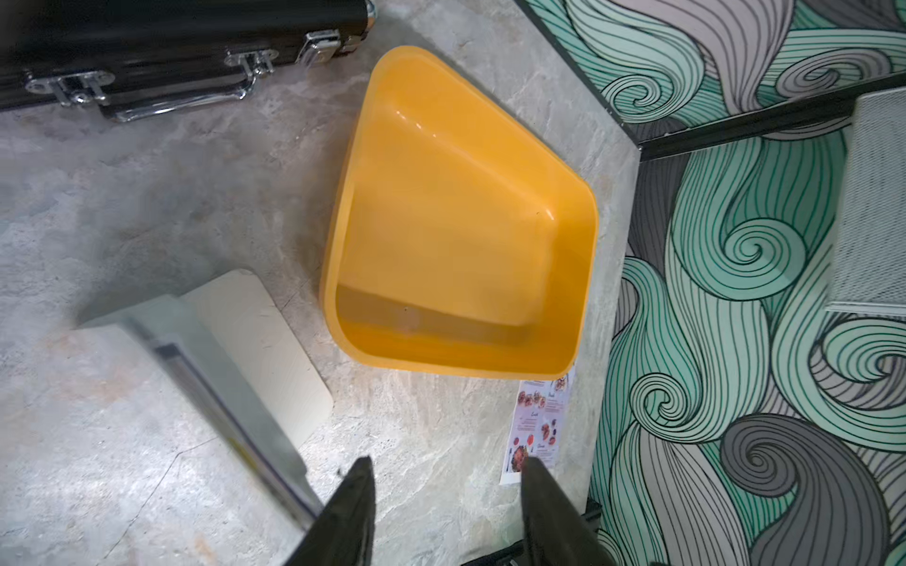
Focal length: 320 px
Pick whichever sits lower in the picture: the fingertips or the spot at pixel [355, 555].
The spot at pixel [355, 555].

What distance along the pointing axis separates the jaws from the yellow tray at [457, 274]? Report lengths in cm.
29 cm.

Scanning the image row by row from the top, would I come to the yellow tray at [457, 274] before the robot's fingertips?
Yes.

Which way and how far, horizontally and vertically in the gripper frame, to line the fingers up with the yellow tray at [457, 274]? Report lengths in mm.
Right by 13 mm, down by 71 mm.

